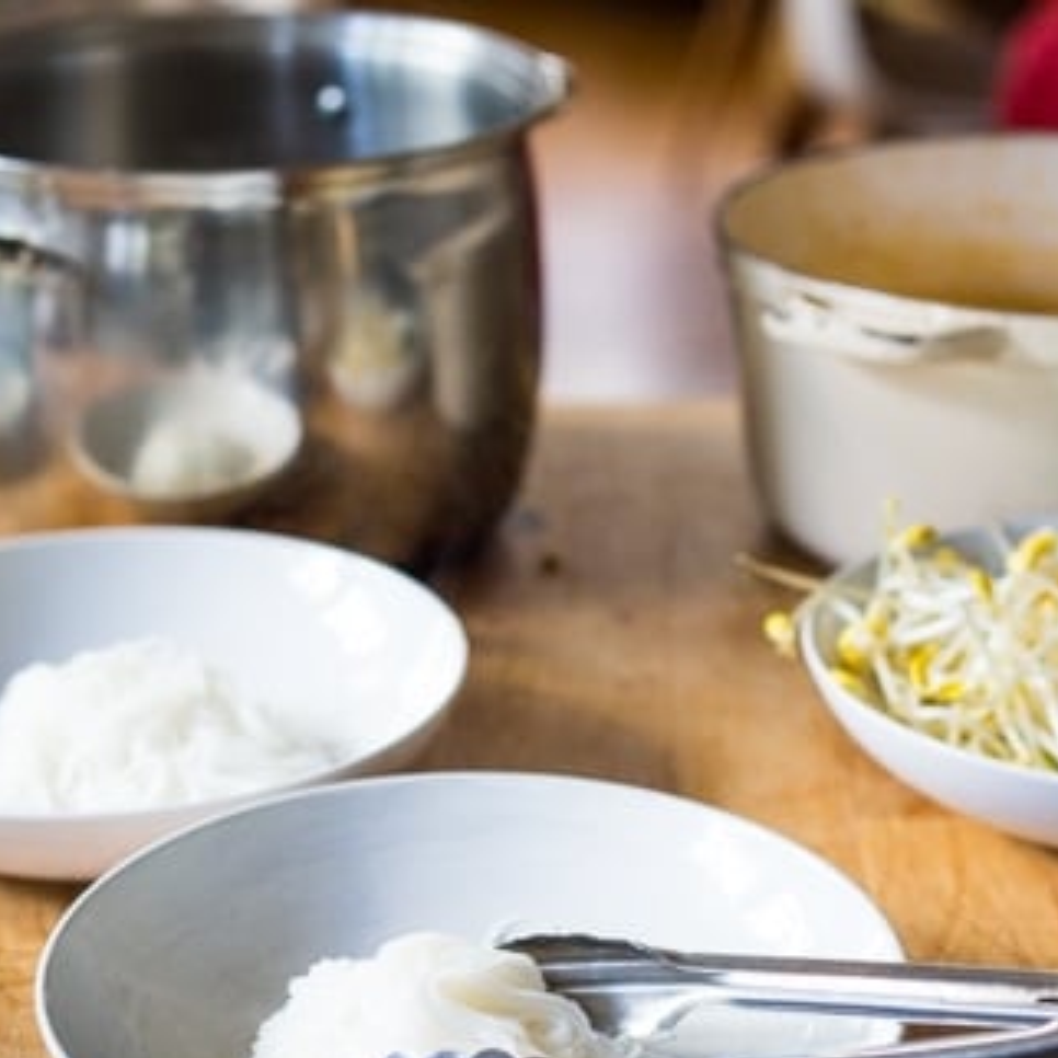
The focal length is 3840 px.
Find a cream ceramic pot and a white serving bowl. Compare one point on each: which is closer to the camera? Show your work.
Cream ceramic pot: pixel (1039, 346), depth ≈ 121.5 cm
White serving bowl: pixel (372, 885), depth ≈ 106.1 cm
Compare the depths: 106.1 < 121.5
Answer: white serving bowl
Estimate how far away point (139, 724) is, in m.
1.114
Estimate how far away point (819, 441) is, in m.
1.274
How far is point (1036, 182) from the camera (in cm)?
140.5
